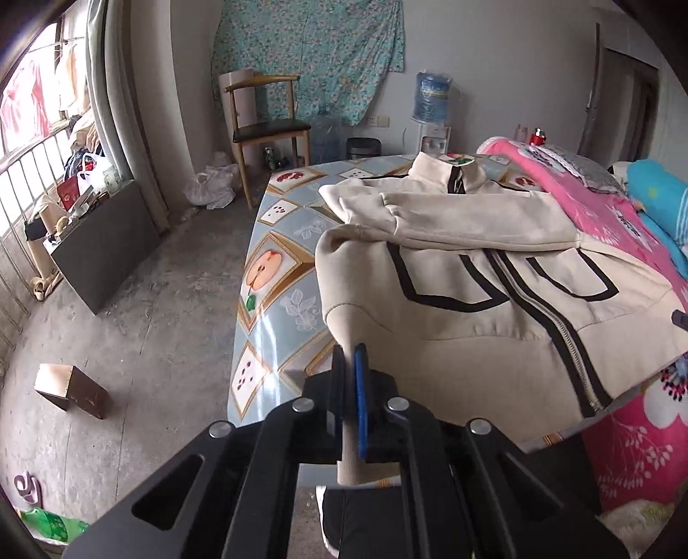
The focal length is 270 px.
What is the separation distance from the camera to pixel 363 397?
84mm

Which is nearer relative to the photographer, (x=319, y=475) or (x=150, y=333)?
(x=319, y=475)

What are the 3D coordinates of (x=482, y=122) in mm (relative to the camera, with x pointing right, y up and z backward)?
(1135, 1369, -1625)

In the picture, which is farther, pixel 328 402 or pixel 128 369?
pixel 128 369

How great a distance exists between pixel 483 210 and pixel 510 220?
0.05m

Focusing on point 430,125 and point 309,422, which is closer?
point 309,422

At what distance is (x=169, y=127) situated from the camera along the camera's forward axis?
1036 millimetres

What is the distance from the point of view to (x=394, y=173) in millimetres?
537

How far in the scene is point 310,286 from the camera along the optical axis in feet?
1.00

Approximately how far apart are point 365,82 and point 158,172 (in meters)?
1.50

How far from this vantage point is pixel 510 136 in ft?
5.52

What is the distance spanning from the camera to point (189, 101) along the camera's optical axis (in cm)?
103.8

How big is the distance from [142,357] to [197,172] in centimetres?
111.2

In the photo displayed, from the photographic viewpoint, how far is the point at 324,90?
1465mm

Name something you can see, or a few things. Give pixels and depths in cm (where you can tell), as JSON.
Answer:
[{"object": "small box", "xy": [71, 389]}, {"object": "water dispenser", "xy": [432, 112]}, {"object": "wooden chair", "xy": [267, 125], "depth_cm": 119.5}, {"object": "cream zip-up jacket", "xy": [473, 310]}, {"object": "patterned cloth", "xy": [275, 241], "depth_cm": 37.6}]

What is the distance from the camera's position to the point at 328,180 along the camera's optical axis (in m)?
0.51

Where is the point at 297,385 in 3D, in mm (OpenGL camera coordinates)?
(-41, -86, -224)

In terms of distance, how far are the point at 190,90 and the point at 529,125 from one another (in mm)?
2637
